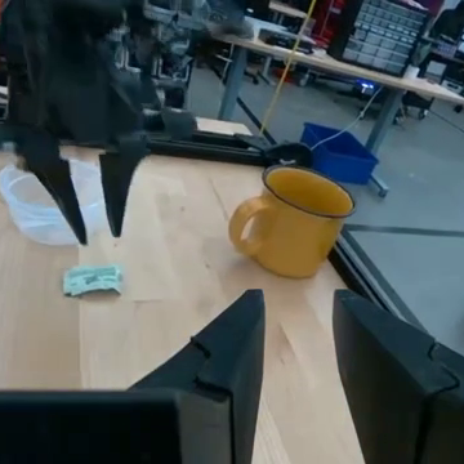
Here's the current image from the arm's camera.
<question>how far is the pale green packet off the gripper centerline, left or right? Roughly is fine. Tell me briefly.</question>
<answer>170 mm to the left, roughly.</answer>
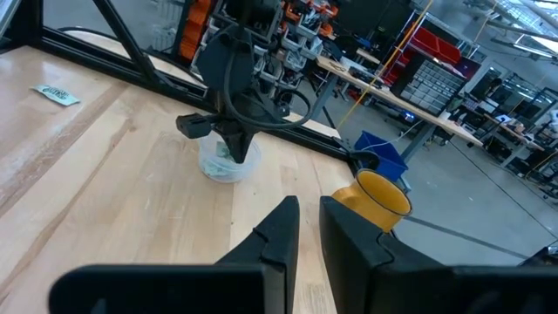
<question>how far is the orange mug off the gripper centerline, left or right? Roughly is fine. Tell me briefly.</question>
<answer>124 mm to the right, roughly.</answer>
